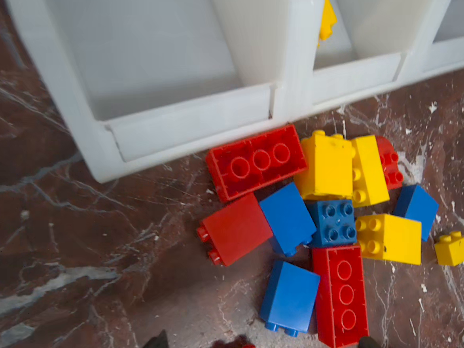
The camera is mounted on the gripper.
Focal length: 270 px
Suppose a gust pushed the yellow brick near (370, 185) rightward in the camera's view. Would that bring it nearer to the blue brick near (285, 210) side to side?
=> no
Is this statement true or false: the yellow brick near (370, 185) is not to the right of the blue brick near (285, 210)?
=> false
